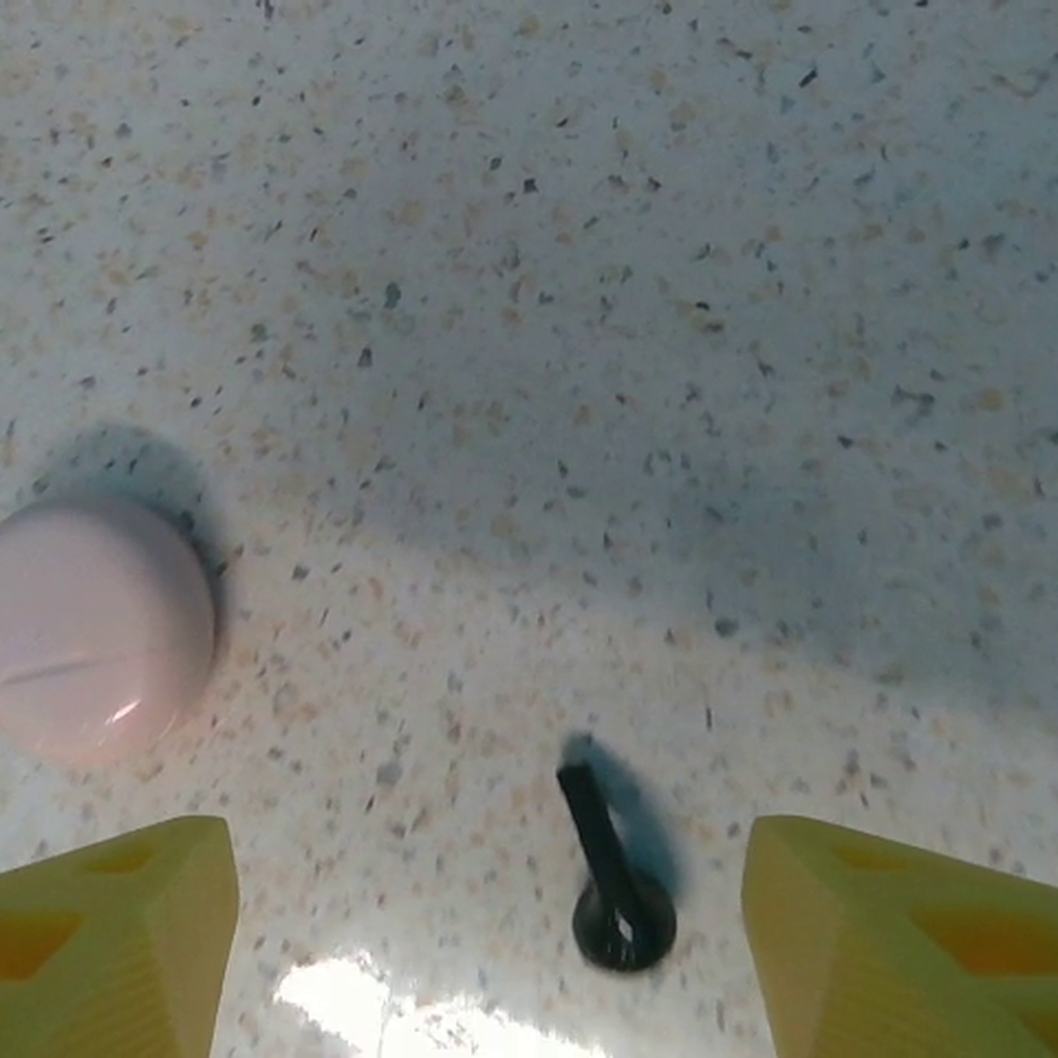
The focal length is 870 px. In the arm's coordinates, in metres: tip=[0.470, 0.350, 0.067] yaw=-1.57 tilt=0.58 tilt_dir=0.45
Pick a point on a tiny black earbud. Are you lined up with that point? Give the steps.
Tiny black earbud: at (616, 893)
Where the gripper would land: (567, 769)
Error right in the image ≈ 0.008 m
Error up in the image ≈ -0.017 m
Image right, in the arm's axes = (cos(yaw), sin(yaw)) = (cos(-1.57), sin(-1.57)) = (0.001, -1.000)
Image up, in the arm's axes = (-sin(yaw), cos(yaw)) = (1.000, 0.001)
Move = error right × image right + error up × image up = 0.008 × (0.001, -1.000) + (-0.017) × (1.000, 0.001) = (-0.017, -0.008) m
Target = tip + move = (0.470, 0.350) + (-0.017, -0.008) = (0.453, 0.342) m
Distance to move = √((-0.017)² + (-0.008)²) = 0.019 m
Lined up (within 0.02 m)? 0.019 < 0.02, so yes
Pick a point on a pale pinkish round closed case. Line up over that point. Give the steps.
Pale pinkish round closed case: at (91, 629)
Where the gripper would land: (567, 769)
Error right in the image ≈ -0.078 m
Error up in the image ≈ 0.023 m
Image right, in the arm's axes = (cos(yaw), sin(yaw)) = (cos(-1.57), sin(-1.57)) = (0.001, -1.000)
Image up, in the arm's axes = (-sin(yaw), cos(yaw)) = (1.000, 0.001)
Move = error right × image right + error up × image up = -0.078 × (0.001, -1.000) + 0.023 × (1.000, 0.001) = (0.023, 0.078) m
Target = tip + move = (0.470, 0.350) + (0.023, 0.078) = (0.493, 0.428) m
Distance to move = √(0.023² + 0.078²) = 0.081 m
Lined up already (within 0.02 m)? 0.081 ≥ 0.02, so no
